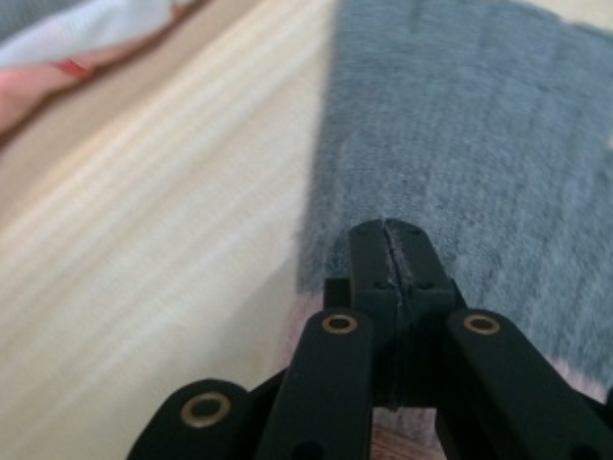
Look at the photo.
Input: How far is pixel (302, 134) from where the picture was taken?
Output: 13.2 cm
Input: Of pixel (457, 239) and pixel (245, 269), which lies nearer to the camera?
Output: pixel (457, 239)
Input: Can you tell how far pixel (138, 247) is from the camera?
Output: 12.9 cm
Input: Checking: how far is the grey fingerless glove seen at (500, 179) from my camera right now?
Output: 10.4 cm
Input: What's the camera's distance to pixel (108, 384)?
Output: 12.1 cm
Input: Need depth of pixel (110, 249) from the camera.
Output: 13.0 cm
